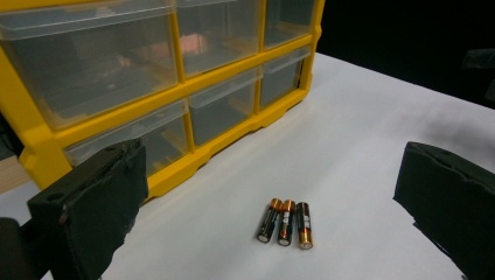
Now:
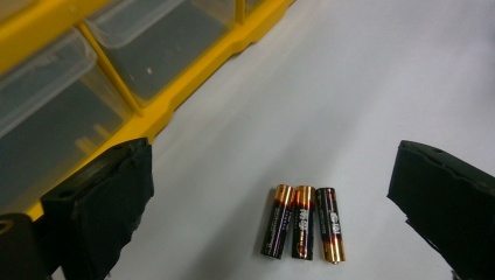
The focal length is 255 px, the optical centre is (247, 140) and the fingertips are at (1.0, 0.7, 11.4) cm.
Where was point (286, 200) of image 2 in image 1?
[276, 206]
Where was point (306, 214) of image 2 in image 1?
[288, 214]
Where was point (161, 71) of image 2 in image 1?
[209, 130]
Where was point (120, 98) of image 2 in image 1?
[186, 139]
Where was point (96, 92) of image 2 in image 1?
[169, 140]
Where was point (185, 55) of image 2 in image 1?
[222, 125]
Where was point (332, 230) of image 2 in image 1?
[304, 225]
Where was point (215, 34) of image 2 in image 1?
[240, 118]
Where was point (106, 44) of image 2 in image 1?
[192, 106]
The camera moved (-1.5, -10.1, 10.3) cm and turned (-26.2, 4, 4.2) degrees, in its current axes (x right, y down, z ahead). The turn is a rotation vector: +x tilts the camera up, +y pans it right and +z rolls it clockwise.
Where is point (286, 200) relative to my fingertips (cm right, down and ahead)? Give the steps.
Match in image 1: (276, 206)
Lens distortion: small
Corrected for the turn = (276, 206) rotated by (26.2, -4, -4.2) degrees = (258, 86)
Shift in y = 86 - 200 = -114 px
Pixels from centre = 86 - 140 = -54 px
Depth = (focal length * move down - pixels from centre * move ahead) / shift = (255 * (-10.1) - (-54) * 10.3) / (-114) = (-2575.5 - (-556.2)) / (-114) = -2019.3 / (-114) = 17.7 cm
Right of the camera = (x - centre x) * depth / focal length = (286 - 247) * 17.7 / 255 = 2.7 cm
Down from the camera = (y - centre y) * depth / focal length = (200 - 140) * 17.7 / 255 = 4.2 cm
Offset = (right, down, depth) - fingertips = (2.7, 4.2, 17.7) - (1.0, 0.7, 11.4) = (1.7, 3.5, 6.3) cm
If I closed now, would that point be between the fingertips? no
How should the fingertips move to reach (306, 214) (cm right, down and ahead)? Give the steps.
Match in image 1: (288, 214)
Lens distortion: small
Corrected for the turn = (288, 214) rotated by (26.2, -4, -4.2) degrees = (270, 92)
Shift in y = 92 - 214 = -122 px
Pixels from centre = 92 - 140 = -48 px
Depth = (focal length * move down - pixels from centre * move ahead) / shift = (255 * (-10.1) - (-48) * 10.3) / (-122) = (-2575.5 - (-494.4)) / (-122) = -2081.1 / (-122) = 17.1 cm
Right of the camera = (x - centre x) * depth / focal length = (306 - 247) * 17.1 / 255 = 4.0 cm
Down from the camera = (y - centre y) * depth / focal length = (214 - 140) * 17.1 / 255 = 5.0 cm
Offset = (right, down, depth) - fingertips = (4.0, 5.0, 17.1) - (1.0, 0.7, 11.4) = (3.0, 4.3, 5.7) cm
If I closed now, would that point be between the fingertips? no
